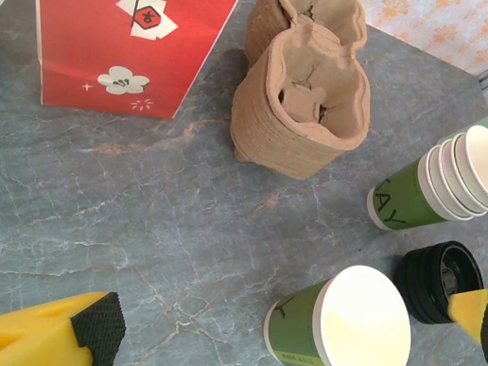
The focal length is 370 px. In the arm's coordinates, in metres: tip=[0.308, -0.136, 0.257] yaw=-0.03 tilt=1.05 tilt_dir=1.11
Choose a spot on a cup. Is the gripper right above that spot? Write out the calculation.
Cup: pixel (341, 328)
Going straight down, the gripper lands at: (112, 340)
Offset right in the image ≈ 0.133 m
Offset up in the image ≈ 0.008 m
Image right, in the arm's axes = (cos(yaw), sin(yaw)) = (cos(-0.03), sin(-0.03)) = (1.000, -0.030)
Image up, in the arm's axes = (-sin(yaw), cos(yaw)) = (0.030, 1.000)
Move = offset right × image right + offset up × image up = 0.133 × (1.000, -0.030) + 0.008 × (0.030, 1.000) = (0.133, 0.004) m
Target = tip + move = (0.308, -0.136) + (0.133, 0.004) = (0.441, -0.132) m
Length of the move = √(0.133² + 0.004²) = 0.133 m
Lined up (within 0.02 m)? 0.133 ≥ 0.02, so no
